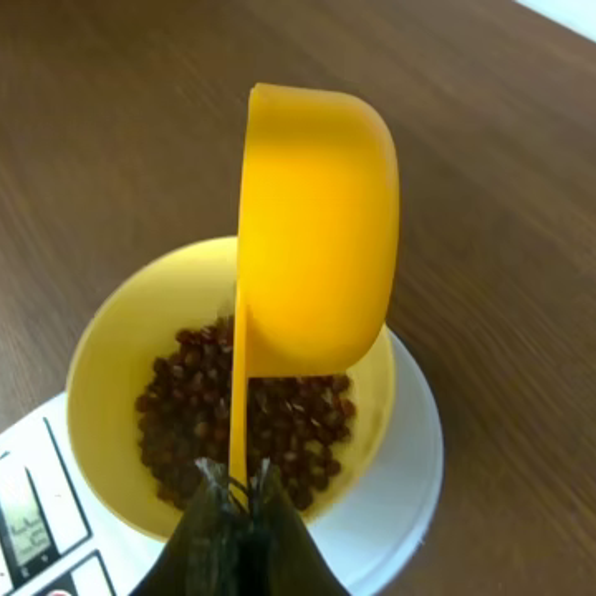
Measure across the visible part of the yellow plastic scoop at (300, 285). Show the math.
Real size ≈ 3.0 cm
Edge pixels: (238, 283), (390, 290)
Size in pixels = √((390 − 238)² + (290 − 283)²) = 152 px
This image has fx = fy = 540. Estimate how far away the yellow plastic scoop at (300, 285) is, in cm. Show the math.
Distance from the camera = focal length × real size ÷ size in pixels = 540 × 3.0 ÷ 152 = 10.7 cm
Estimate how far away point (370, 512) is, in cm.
20.2
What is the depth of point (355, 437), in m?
0.20
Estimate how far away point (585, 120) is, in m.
0.34
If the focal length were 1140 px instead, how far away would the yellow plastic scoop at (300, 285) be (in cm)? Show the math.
Distance from the camera = focal length × real size ÷ size in pixels = 1140 × 3.0 ÷ 152 = 22.5 cm
